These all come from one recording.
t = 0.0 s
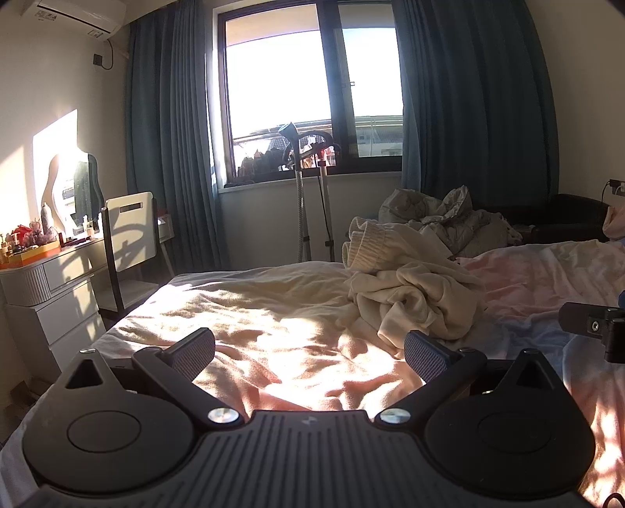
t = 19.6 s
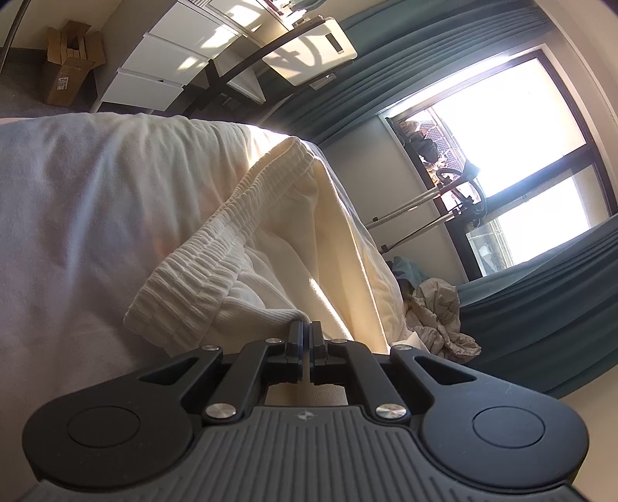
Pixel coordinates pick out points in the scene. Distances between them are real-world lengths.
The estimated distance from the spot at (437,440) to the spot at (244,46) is 1.49 m.
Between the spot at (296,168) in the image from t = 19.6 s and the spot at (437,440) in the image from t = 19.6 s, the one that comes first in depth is the spot at (437,440) in the image from t = 19.6 s.
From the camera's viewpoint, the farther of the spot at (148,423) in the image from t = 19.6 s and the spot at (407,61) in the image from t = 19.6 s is the spot at (407,61) in the image from t = 19.6 s.
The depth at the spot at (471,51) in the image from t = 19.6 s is 1.20 m.
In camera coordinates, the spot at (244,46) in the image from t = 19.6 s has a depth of 1.07 m.
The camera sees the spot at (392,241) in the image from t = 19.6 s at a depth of 1.70 m.
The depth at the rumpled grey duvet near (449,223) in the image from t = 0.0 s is 1.26 m.
